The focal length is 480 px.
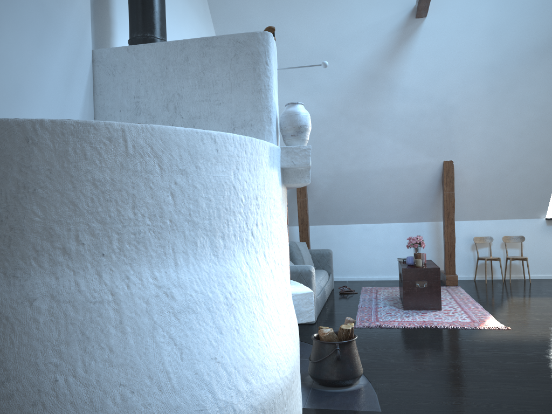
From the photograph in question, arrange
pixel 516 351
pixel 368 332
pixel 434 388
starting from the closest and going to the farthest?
1. pixel 434 388
2. pixel 516 351
3. pixel 368 332

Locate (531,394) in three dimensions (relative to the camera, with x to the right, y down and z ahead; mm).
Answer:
(1584, 1166, 2966)

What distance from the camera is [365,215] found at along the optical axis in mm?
7946

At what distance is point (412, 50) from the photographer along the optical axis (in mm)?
6074

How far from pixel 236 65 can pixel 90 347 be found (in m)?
1.88

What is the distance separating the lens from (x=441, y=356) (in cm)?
380

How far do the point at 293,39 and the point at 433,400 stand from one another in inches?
186

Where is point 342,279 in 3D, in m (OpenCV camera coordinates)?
(1.13, 1.23, 8.13)

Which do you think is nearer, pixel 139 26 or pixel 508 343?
pixel 139 26

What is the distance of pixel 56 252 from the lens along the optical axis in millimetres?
1882

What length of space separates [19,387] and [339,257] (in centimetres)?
679

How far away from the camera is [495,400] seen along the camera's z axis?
2.90m

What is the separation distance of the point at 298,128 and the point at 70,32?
1509mm

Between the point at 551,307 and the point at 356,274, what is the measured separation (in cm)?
320

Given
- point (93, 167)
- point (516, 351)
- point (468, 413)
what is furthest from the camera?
point (516, 351)

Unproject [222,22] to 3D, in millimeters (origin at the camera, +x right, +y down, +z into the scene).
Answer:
(-692, -2374, 6164)

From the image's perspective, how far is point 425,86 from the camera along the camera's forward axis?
6.36 metres

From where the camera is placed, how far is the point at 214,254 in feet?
7.36

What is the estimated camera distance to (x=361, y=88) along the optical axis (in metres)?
6.49

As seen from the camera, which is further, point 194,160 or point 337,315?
point 337,315

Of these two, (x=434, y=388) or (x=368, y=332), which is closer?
(x=434, y=388)

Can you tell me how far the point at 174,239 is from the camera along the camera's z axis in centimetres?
211

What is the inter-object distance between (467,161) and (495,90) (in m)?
1.16
